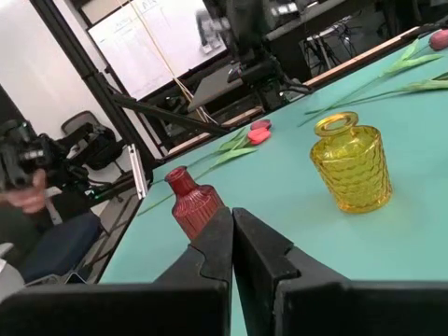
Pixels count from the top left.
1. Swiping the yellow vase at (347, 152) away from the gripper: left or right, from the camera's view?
right
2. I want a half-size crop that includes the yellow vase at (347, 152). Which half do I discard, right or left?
left
